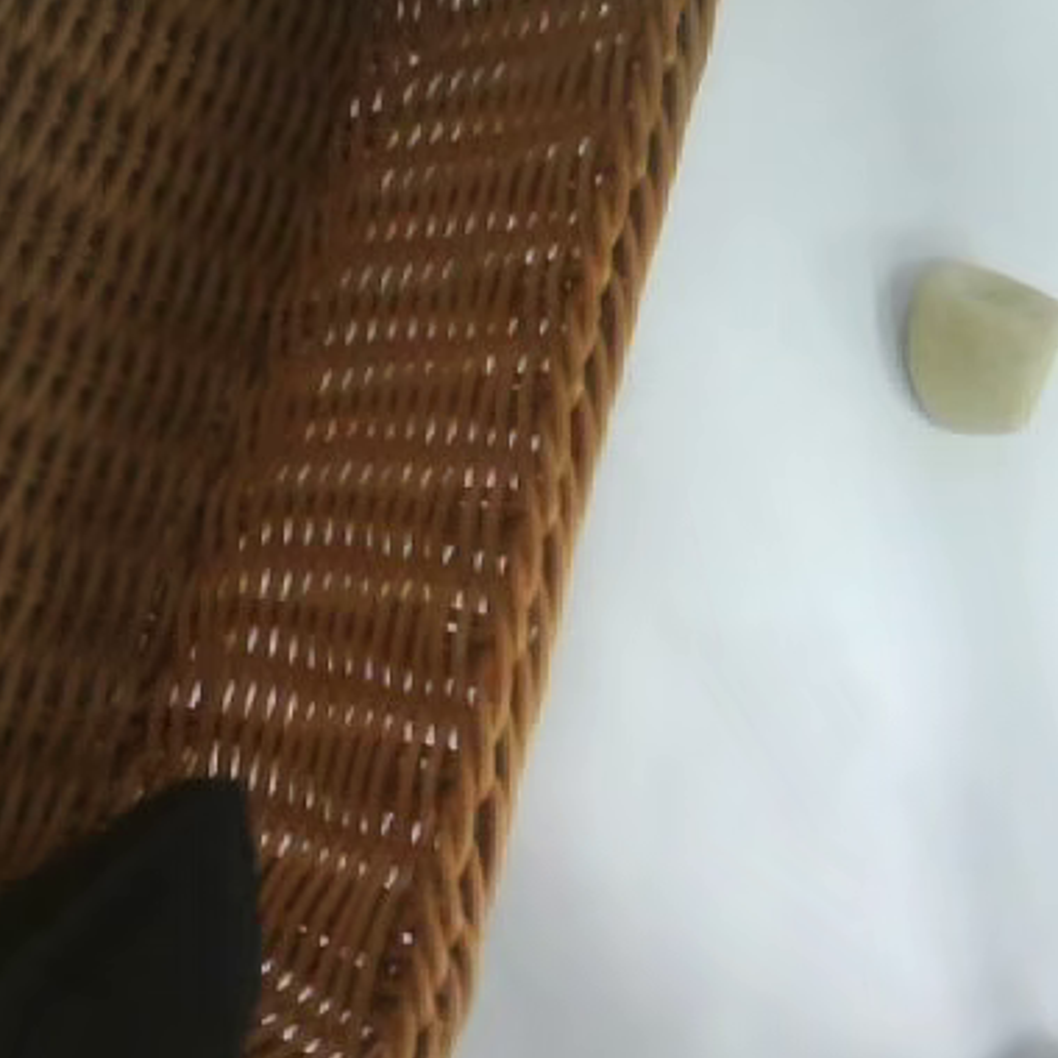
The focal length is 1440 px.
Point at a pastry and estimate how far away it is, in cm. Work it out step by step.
Position in the image: (984, 349)
Endpoints: (942, 425), (1006, 276)
Apparent size = sqrt((1006 - 942)**2 + (425 - 276)**2) = 162 px
Actual size ~ 5.4 cm
Depth = focal length * actual size / apparent size = 1440 * 5.4 / 162 = 48.0 cm
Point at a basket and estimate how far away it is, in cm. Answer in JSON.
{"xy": [466, 644], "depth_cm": 24.9}
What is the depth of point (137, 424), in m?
0.279
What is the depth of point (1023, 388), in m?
0.486
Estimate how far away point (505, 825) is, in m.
0.245
